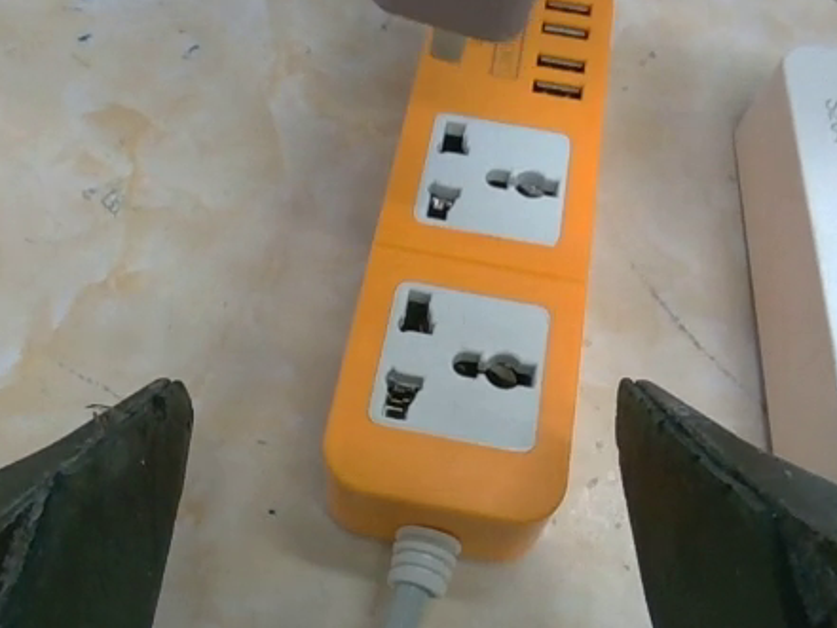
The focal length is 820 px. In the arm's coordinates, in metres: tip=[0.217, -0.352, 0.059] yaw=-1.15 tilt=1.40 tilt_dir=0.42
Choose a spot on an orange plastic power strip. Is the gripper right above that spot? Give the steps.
Orange plastic power strip: pixel (473, 488)
Spot straight below the gripper: (400, 430)
Offset right in the image ≈ 0.015 m
Offset up in the image ≈ -0.011 m
Image right, in the arm's axes = (cos(yaw), sin(yaw)) = (cos(-1.15), sin(-1.15)) = (0.408, -0.913)
Image up, in the arm's axes = (-sin(yaw), cos(yaw)) = (0.913, 0.408)
Move = offset right × image right + offset up × image up = 0.015 × (0.408, -0.913) + (-0.011) × (0.913, 0.408) = (-0.004, -0.018) m
Goal = tip + move = (0.217, -0.352) + (-0.004, -0.018) = (0.213, -0.370) m
Distance to move = √((-0.004)² + (-0.018)²) = 0.018 m
Lined up (within 0.02 m)? 0.018 < 0.02, so yes
